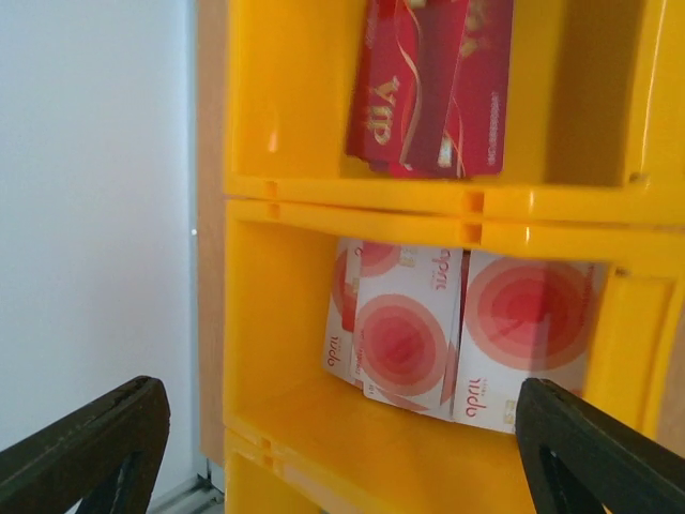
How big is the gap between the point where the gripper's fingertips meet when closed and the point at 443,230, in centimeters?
6.6

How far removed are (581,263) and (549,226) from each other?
0.065 meters

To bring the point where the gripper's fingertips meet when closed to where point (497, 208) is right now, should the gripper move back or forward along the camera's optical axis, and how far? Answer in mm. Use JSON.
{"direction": "forward", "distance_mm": 28}

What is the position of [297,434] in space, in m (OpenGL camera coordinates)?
(-0.020, -0.085, -0.198)

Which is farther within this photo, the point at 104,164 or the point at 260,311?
the point at 104,164

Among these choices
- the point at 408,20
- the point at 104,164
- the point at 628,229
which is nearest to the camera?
the point at 628,229

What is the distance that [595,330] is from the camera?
0.465 feet

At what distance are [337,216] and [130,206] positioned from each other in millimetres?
245

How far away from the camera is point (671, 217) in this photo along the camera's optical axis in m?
0.128

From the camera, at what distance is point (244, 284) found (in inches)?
8.11

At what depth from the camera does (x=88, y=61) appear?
29.9 cm

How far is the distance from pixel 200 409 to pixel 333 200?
1.013ft

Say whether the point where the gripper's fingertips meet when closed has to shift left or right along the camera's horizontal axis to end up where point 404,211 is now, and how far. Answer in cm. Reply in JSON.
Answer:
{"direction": "right", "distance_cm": 2.2}

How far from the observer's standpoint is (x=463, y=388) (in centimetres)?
19.7

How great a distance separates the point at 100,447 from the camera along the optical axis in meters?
0.069

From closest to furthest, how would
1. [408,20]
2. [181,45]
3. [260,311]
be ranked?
1. [408,20]
2. [260,311]
3. [181,45]

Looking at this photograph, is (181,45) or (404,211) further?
(181,45)

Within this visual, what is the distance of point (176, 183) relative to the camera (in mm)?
364

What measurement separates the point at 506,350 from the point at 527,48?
0.432ft

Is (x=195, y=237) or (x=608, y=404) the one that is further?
(x=195, y=237)

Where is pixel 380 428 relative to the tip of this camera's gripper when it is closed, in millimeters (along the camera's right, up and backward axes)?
(20, -53, -112)

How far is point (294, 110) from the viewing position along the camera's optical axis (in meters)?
0.208

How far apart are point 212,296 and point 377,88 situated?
230 mm

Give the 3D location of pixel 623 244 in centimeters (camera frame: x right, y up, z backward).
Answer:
(8.6, 0.3, -12.6)

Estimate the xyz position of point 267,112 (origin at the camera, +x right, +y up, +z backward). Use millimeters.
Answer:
(-34, 67, -198)

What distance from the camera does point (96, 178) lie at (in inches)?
12.39

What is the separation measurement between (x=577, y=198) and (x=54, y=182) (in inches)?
12.67
